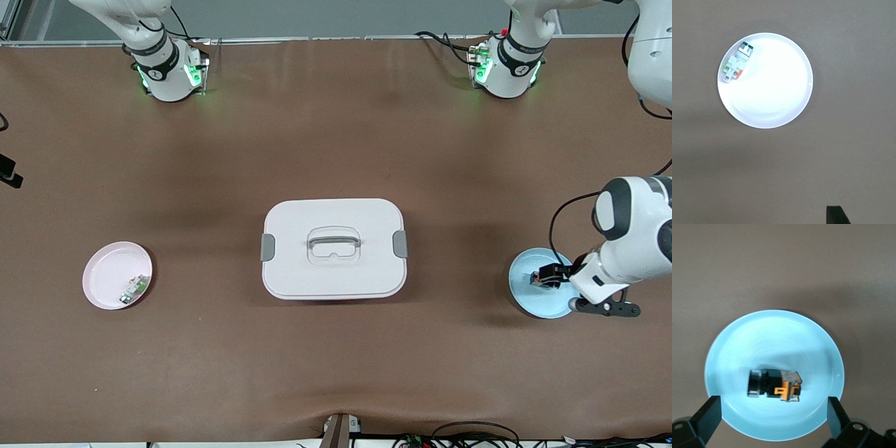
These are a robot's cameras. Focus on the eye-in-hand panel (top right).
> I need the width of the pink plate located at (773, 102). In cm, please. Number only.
18.6
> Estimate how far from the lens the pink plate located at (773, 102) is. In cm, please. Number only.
57.5
